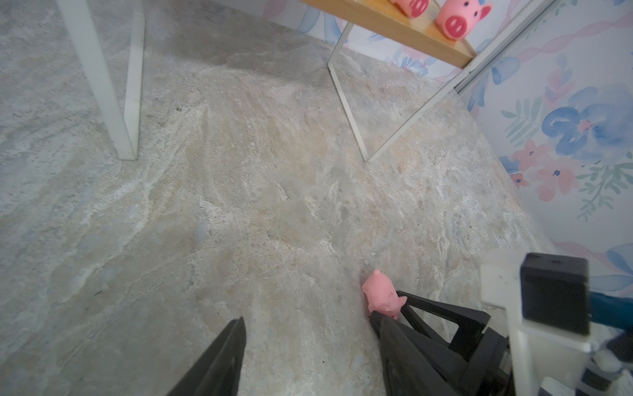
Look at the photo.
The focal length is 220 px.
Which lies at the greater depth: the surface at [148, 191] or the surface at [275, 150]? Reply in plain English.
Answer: The surface at [275, 150] is more distant.
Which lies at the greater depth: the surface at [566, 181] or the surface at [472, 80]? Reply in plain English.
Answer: The surface at [472, 80] is more distant.
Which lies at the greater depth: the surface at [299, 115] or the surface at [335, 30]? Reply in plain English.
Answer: The surface at [335, 30] is more distant.
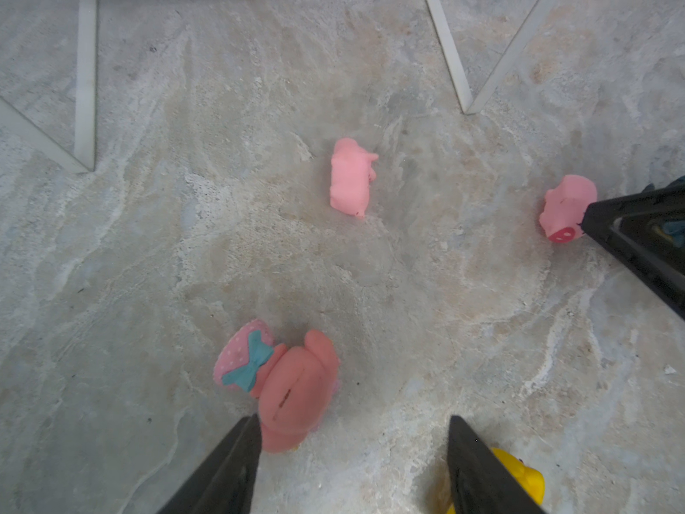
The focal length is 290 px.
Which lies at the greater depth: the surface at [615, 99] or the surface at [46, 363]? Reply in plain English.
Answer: The surface at [615, 99] is more distant.
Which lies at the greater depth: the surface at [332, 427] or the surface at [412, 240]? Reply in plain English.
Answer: The surface at [412, 240] is more distant.
